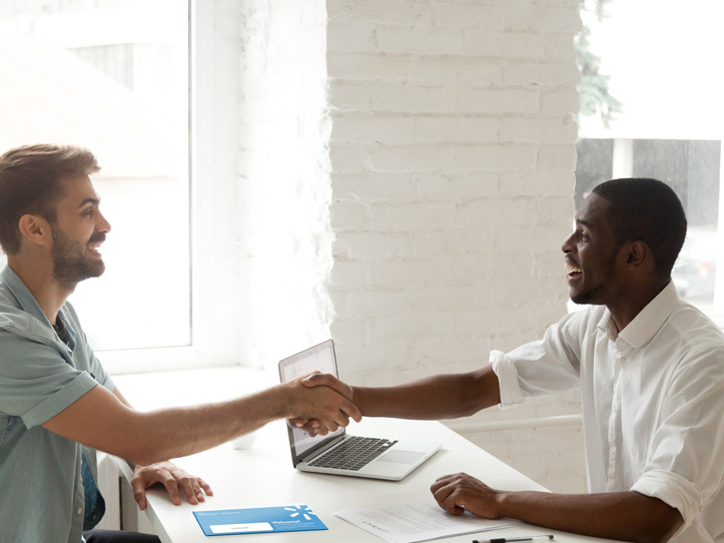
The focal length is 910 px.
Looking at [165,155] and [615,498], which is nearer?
[615,498]

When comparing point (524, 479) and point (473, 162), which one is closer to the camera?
point (524, 479)

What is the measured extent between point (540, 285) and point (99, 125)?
4.70ft

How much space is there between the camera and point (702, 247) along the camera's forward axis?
3485mm

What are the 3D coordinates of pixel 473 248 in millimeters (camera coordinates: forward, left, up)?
(2622, -320, 65)

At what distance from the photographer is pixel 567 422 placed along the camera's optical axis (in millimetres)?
2793

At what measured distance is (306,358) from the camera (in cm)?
205

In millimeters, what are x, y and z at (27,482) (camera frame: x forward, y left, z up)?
(1628, 608, -383)

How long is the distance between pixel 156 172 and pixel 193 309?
46 centimetres

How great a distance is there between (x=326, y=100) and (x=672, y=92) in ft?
5.18

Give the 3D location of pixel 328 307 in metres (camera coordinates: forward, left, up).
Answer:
(2.50, 0.09, -0.10)

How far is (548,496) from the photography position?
1.62m

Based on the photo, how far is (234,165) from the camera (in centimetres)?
296

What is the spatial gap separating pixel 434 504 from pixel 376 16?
1333mm

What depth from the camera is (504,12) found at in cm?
258

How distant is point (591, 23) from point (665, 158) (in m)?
0.57

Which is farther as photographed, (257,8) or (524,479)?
(257,8)

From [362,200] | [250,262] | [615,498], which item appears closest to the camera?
[615,498]

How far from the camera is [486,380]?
2.19 m

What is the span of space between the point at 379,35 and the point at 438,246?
23.9 inches

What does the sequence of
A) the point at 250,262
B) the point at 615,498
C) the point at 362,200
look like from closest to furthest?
the point at 615,498, the point at 362,200, the point at 250,262

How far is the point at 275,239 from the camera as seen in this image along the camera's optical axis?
275 centimetres

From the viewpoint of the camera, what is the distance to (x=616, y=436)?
191 cm
